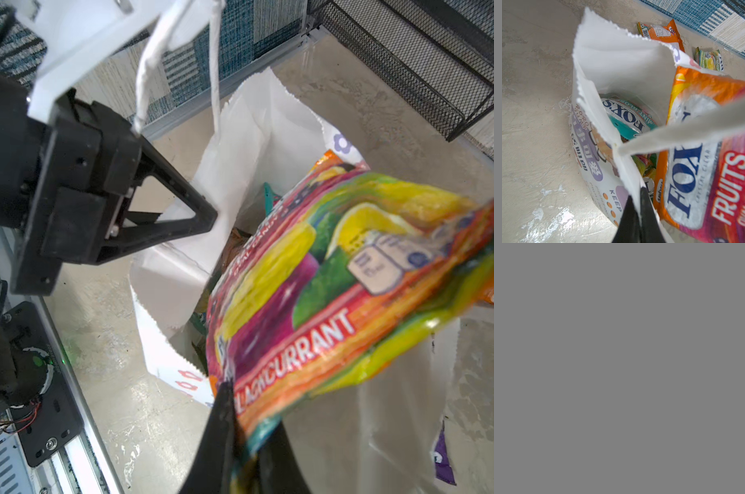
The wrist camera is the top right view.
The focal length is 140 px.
distance camera to the surface at 697,67 ... 0.099 m
the multicolour fruit snack packet located at 725,178 depth from viewpoint ... 0.087 m
spatial distance the surface at 515,210 to the multicolour fruit snack packet located at 725,178 ... 0.331 m
Euclidean distance the surface at 558,224 to the surface at 725,171 ... 0.314 m
range to the surface at 515,210 ... 0.265 m
depth of the surface at 558,224 ... 0.282 m
the surface at 529,114 rearward offset from the surface at 725,171 ... 0.205 m
